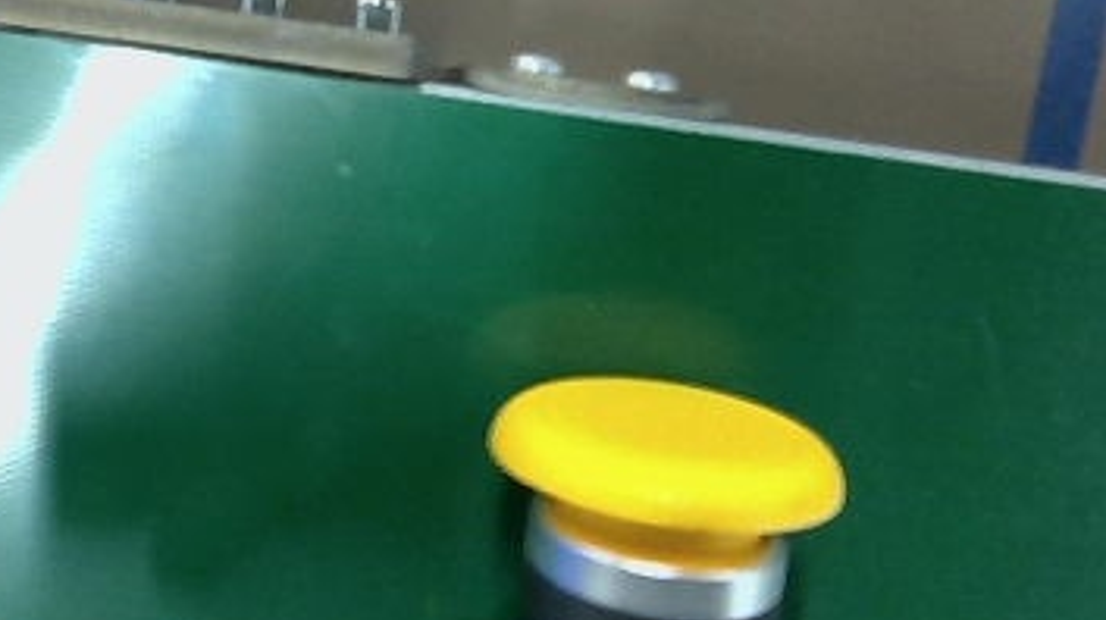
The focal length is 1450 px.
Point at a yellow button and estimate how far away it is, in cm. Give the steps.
Pixel: (659, 455)
Endpoints: (492, 452), (837, 462)
Span in pixels = √((837 - 492)² + (462 - 452)²) = 345 px
Physical span ≈ 4.3 cm
Distance from the camera = focal length × physical span / span in pixels = 1450 × 4.3 / 345 = 18.1 cm
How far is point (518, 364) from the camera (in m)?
0.186
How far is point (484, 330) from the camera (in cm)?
18.6
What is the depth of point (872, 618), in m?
0.191
